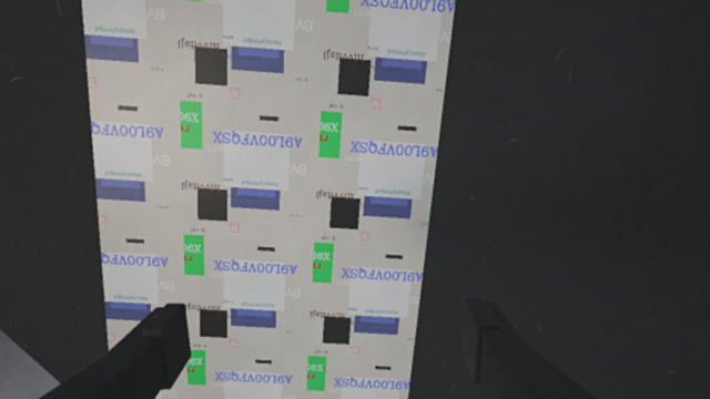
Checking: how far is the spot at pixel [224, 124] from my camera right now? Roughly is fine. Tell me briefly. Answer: The spot at pixel [224, 124] sits about 0.26 m away.
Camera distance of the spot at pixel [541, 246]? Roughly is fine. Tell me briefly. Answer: The depth is 0.28 m.
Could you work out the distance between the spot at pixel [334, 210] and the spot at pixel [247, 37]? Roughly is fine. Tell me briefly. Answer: That's roughly 0.11 m.
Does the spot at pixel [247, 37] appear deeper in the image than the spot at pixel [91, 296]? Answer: no
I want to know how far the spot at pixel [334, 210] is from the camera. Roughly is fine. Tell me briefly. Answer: Roughly 0.27 m.
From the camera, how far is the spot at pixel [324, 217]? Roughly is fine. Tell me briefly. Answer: Its depth is about 0.27 m.
